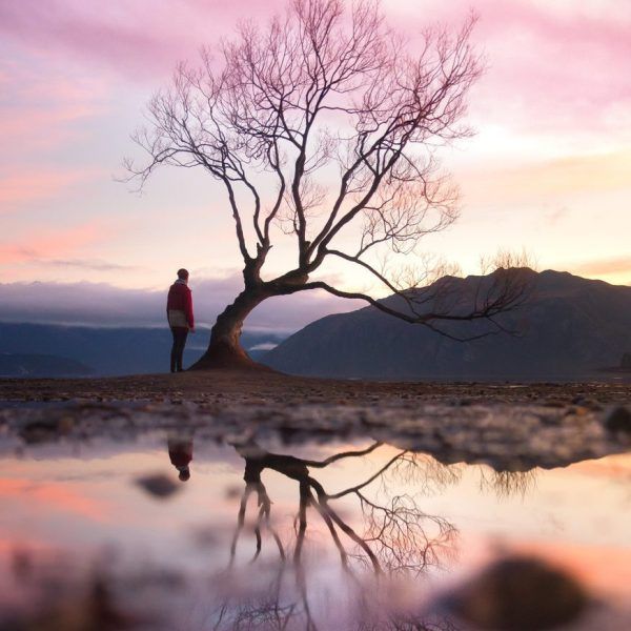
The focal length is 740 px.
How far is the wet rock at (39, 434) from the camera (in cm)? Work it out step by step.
Edge pixels: (19, 436), (58, 427)
Actual size ≈ 30.6 cm
Size in the image = sqrt((58 - 19)^2 + (436 - 427)^2) = 40 px
Depth = focal length * actual size / size in the image = 740 * 30.6 / 40 = 566.1 cm
